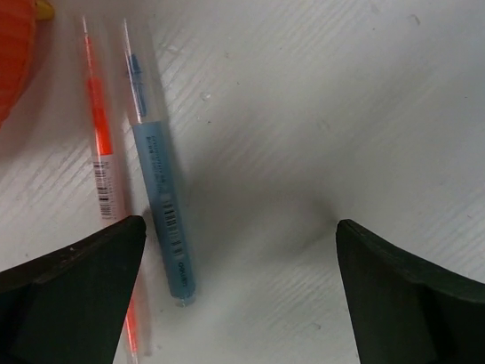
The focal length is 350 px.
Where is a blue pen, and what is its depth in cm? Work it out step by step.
Location: (149, 122)
Edges: (125, 21), (192, 302)
Apparent size = √((192 − 125)² + (302 − 21)²) = 289 px
Actual size ≈ 12.3 cm
Distance = focal length × actual size ÷ apparent size = 350 × 12.3 ÷ 289 = 14.9 cm
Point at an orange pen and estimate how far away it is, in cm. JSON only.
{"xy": [109, 190], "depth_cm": 14.8}
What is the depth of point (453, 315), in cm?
6.4
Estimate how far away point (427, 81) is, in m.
0.138
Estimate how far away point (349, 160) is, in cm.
14.6
